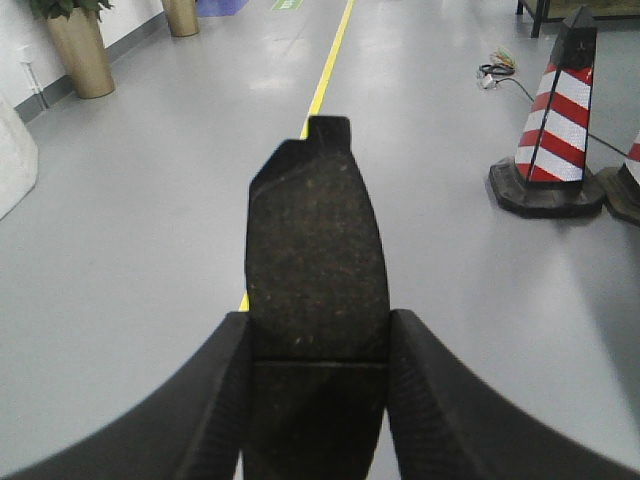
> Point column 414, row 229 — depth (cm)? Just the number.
183.1
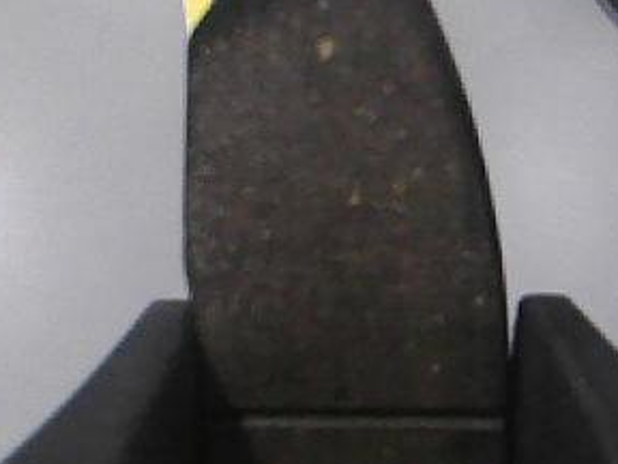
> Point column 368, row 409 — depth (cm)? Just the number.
12.6
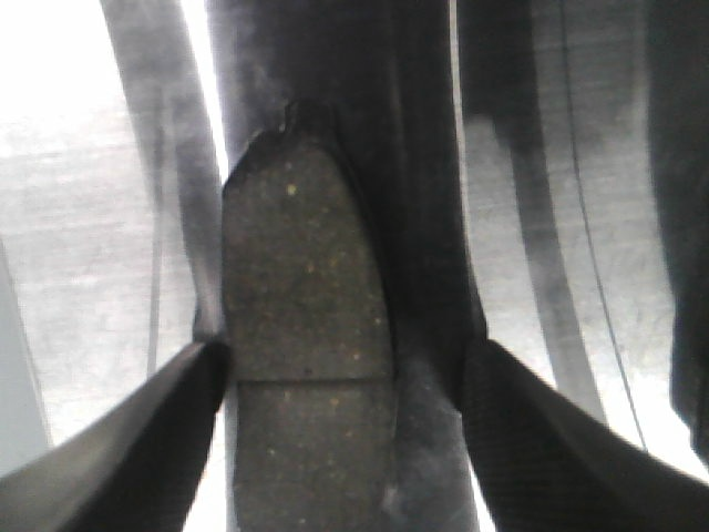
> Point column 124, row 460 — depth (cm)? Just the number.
7.3
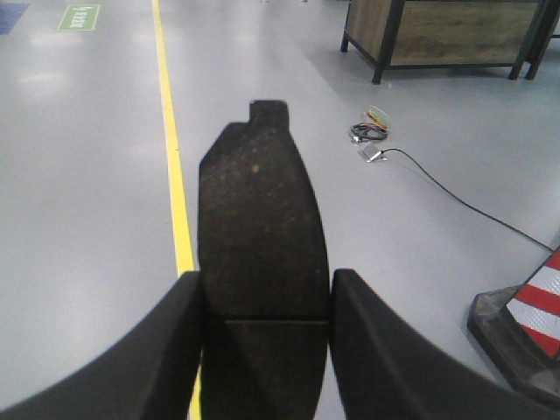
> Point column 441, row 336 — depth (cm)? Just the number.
131.3
